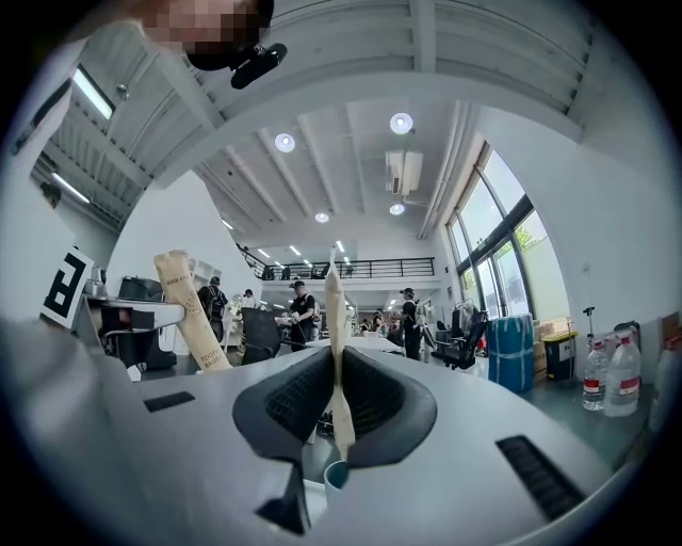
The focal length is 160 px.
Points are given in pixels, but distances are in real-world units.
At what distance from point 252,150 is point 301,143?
1.755 meters

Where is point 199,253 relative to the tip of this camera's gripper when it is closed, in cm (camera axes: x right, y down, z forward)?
(-285.0, -37.7, 255.6)

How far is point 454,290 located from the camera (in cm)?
415.8

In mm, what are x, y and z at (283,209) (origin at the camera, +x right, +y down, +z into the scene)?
(-2677, -2839, 7183)

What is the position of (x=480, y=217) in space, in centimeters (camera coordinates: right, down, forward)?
(341.7, -127.7, 311.2)

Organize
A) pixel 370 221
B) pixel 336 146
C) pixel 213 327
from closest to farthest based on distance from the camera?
pixel 213 327
pixel 336 146
pixel 370 221

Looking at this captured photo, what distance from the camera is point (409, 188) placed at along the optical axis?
4.541 m

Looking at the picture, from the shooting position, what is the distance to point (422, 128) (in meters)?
3.211

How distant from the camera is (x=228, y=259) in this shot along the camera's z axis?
138.26 inches

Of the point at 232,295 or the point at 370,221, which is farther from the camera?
the point at 370,221

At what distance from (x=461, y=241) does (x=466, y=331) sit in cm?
258.7

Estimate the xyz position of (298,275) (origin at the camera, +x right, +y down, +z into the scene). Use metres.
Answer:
(-1.951, 0.304, 7.452)

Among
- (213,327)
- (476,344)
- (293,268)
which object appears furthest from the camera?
(293,268)

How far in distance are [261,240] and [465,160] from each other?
28.153 ft

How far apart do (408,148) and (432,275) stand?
4.270 meters

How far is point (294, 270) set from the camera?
7.711 m

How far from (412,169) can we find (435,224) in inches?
88.66

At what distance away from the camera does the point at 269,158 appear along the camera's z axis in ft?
15.401

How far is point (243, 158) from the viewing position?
14.972 feet

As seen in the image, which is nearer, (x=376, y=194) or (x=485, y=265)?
(x=485, y=265)

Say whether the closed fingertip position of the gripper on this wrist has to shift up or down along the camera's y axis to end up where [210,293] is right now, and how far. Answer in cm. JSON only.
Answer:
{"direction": "down", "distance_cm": 37.1}

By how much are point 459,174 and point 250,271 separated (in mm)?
6277

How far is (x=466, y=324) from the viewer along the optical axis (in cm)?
317.0

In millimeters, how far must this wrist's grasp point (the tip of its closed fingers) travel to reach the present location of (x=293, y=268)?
8034

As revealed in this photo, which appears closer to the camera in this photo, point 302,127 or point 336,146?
point 302,127

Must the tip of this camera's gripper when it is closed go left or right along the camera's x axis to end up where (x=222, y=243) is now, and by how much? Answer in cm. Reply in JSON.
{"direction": "left", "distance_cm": 281.2}

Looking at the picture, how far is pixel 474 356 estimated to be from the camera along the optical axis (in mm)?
1628
